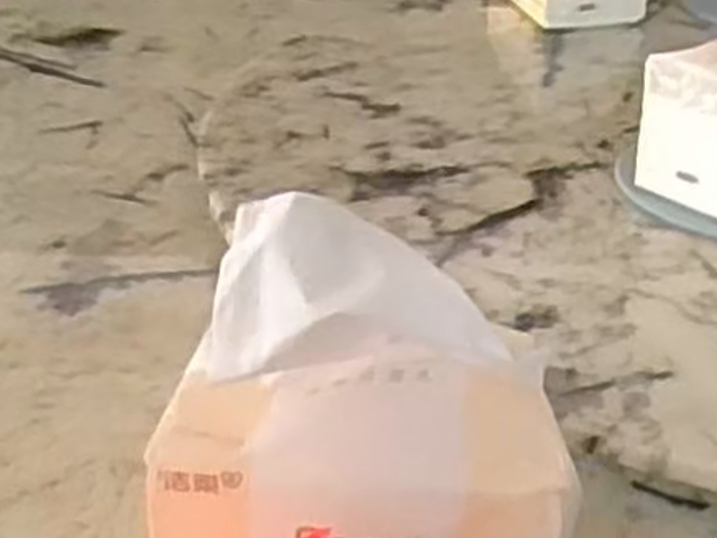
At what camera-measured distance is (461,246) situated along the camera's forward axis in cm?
59.2

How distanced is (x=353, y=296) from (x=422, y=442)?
5.4 cm

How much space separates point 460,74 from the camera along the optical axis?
0.836m

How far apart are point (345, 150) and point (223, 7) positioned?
49.4cm

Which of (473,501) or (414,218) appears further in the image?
(414,218)

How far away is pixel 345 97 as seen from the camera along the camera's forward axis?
2.589 feet

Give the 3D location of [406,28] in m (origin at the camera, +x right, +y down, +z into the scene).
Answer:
(0.040, -0.201, 0.938)

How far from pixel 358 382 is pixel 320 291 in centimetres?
3.8

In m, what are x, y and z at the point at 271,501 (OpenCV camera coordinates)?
(-0.029, 0.077, 0.372)

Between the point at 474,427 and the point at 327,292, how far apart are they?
6.6cm

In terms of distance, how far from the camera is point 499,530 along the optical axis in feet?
1.229

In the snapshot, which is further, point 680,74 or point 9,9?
point 9,9

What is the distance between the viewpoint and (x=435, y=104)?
77.5cm

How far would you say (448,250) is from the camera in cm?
59.0

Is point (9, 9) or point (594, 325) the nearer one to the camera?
point (594, 325)

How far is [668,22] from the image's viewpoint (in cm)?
94.4

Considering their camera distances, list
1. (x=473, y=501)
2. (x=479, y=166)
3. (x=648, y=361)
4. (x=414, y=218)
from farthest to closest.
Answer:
(x=479, y=166) → (x=414, y=218) → (x=648, y=361) → (x=473, y=501)

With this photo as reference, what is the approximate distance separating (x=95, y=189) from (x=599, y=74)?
377 millimetres

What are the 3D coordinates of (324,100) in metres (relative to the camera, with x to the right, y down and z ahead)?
(-0.024, -0.117, 0.784)

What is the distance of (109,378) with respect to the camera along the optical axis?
556mm

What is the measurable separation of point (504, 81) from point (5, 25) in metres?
0.539

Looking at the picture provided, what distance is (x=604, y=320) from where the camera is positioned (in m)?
0.525

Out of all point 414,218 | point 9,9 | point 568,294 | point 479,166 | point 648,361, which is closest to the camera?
point 648,361
